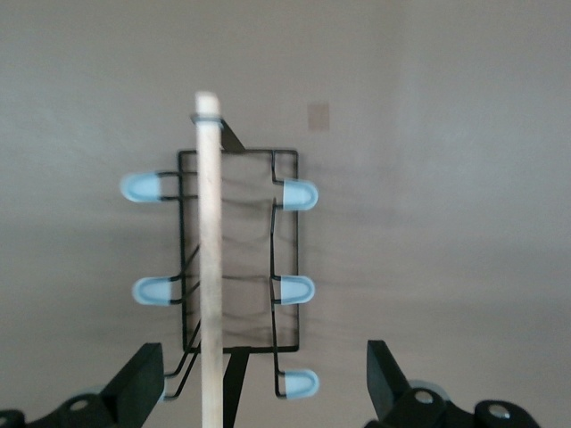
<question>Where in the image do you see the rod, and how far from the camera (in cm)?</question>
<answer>(209,268), 21 cm</answer>
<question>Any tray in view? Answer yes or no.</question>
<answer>no</answer>
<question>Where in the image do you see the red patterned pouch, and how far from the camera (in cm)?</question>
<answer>no red patterned pouch in this image</answer>
